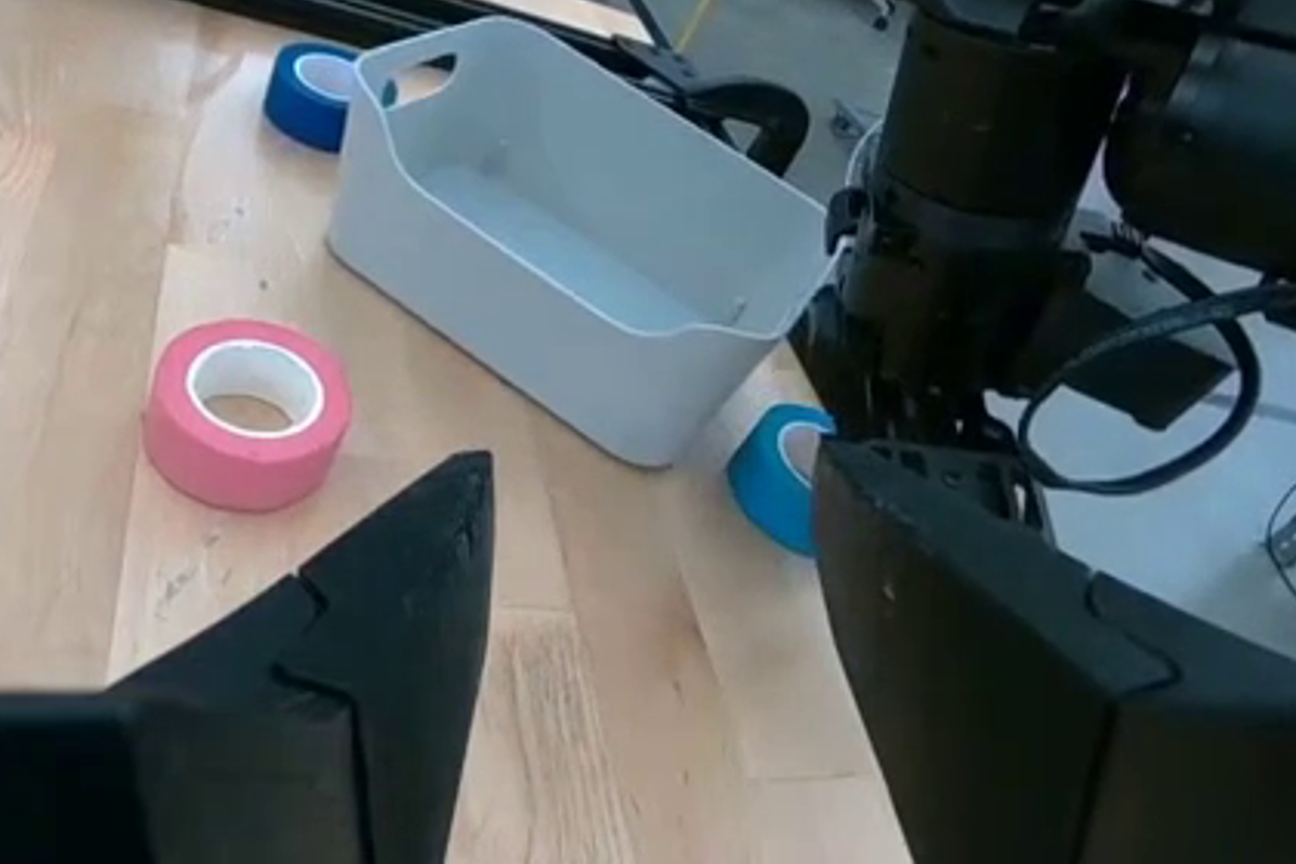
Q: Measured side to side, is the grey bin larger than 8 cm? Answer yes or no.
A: yes
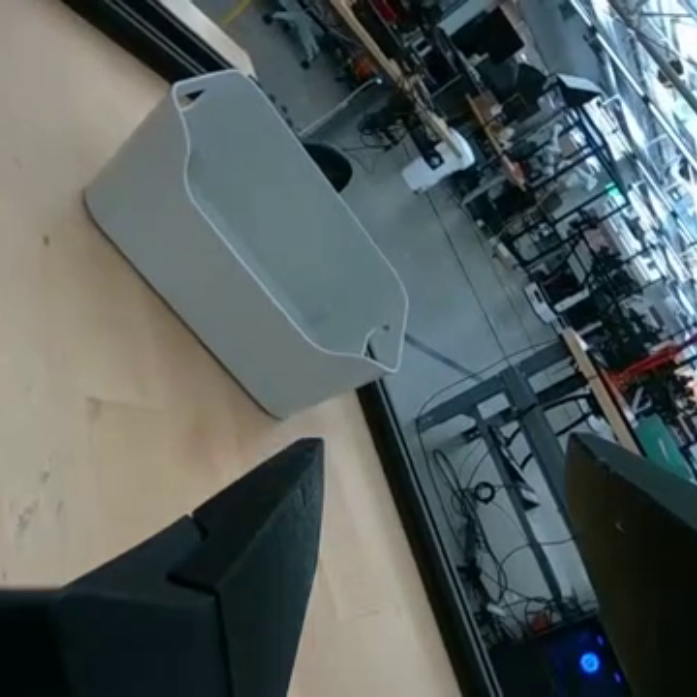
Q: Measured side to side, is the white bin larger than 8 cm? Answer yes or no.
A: yes
